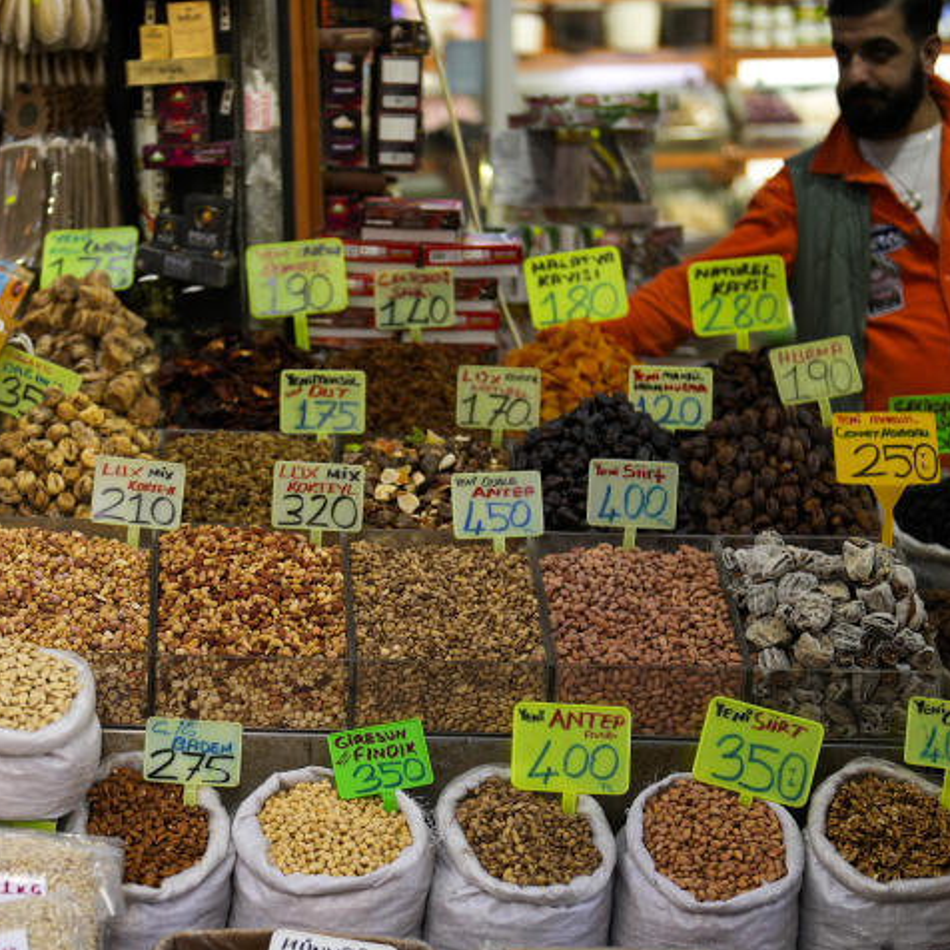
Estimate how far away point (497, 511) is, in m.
2.852
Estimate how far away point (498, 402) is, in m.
3.252
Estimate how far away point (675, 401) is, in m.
3.221
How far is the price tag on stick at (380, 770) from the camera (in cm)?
254.7
